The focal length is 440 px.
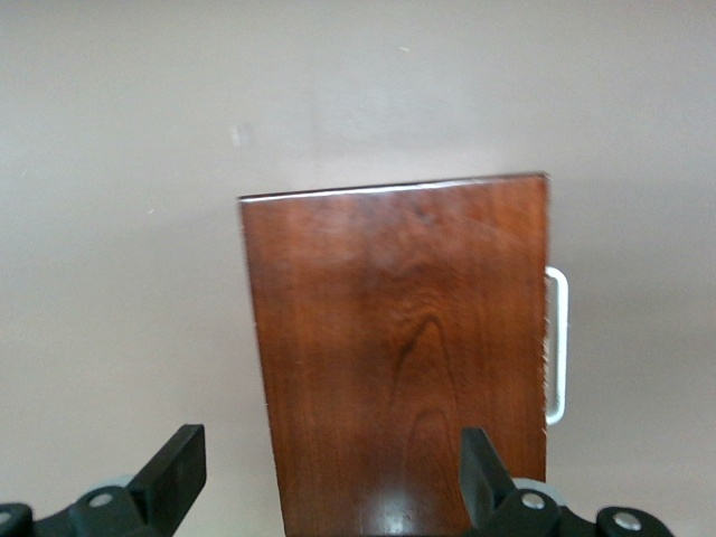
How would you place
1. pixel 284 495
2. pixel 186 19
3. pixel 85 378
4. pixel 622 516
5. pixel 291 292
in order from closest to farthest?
pixel 622 516 → pixel 291 292 → pixel 284 495 → pixel 186 19 → pixel 85 378

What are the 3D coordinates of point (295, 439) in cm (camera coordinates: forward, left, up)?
(40.9, 6.2, -15.7)

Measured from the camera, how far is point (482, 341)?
1.235 ft

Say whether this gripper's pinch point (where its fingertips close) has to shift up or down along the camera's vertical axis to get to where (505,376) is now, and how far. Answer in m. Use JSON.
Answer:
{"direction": "down", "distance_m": 0.029}

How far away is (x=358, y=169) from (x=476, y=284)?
258 millimetres

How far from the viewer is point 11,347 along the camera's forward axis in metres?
0.643

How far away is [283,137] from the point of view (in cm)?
55.4

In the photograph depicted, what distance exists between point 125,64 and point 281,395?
1.528 feet

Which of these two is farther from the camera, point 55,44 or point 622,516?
point 55,44

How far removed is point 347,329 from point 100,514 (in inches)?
11.25

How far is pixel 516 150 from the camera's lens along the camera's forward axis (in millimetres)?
540

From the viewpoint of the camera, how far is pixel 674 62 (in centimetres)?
50.7

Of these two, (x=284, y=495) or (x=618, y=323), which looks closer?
(x=284, y=495)

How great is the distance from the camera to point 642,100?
518mm

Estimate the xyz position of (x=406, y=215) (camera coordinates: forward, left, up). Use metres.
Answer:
(0.358, -0.037, 0.048)

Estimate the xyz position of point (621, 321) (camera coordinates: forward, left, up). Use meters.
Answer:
(0.575, -0.348, -0.065)

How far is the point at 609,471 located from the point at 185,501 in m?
0.675

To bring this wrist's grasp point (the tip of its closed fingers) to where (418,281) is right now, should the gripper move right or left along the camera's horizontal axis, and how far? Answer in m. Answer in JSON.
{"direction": "right", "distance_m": 0.059}

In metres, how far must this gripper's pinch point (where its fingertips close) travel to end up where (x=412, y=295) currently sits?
0.219

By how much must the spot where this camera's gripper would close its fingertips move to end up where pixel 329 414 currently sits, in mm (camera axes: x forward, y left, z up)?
(237, 19, -69)

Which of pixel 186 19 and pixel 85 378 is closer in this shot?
pixel 186 19

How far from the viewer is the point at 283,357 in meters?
0.392

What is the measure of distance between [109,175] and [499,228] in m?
0.515

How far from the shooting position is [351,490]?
418mm

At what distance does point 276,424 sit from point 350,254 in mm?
178

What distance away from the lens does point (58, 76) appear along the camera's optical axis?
21.92 inches

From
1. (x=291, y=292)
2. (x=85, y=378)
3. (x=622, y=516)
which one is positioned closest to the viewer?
(x=622, y=516)
